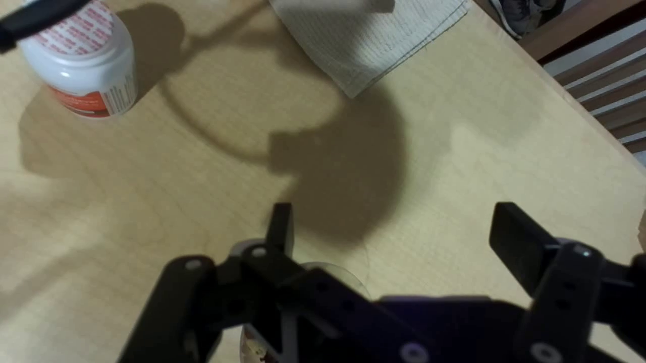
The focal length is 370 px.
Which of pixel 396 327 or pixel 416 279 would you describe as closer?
pixel 396 327

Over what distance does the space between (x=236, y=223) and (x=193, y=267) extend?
0.18m

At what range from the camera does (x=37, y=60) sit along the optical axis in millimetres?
179

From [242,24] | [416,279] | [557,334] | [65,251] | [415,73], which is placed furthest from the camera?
[415,73]

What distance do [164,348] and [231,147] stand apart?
22.1 cm

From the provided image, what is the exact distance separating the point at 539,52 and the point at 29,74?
72.0 centimetres

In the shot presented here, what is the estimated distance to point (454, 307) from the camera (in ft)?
0.31

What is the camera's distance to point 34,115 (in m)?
0.24

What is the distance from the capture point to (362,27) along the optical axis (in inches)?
13.53

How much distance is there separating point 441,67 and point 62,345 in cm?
39.4

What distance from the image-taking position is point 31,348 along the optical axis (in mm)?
220

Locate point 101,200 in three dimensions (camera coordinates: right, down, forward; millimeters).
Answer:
(-149, 12, 246)

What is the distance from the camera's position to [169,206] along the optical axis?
0.862ft

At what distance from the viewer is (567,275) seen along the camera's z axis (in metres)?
0.10

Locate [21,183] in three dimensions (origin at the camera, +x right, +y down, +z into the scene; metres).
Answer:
(-0.188, 0.000, 0.229)

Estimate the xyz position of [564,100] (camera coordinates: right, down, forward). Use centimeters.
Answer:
(30.0, -10.4, 46.6)

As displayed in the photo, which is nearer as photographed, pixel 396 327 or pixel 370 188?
pixel 396 327

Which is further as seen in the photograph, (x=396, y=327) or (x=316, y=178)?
(x=316, y=178)

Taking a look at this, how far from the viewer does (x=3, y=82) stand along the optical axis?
233 mm

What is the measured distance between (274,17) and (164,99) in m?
0.12

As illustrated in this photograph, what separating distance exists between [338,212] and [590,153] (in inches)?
14.43

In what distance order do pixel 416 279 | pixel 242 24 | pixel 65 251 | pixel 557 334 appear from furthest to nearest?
1. pixel 416 279
2. pixel 242 24
3. pixel 65 251
4. pixel 557 334

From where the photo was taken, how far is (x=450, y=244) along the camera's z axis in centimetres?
36.2
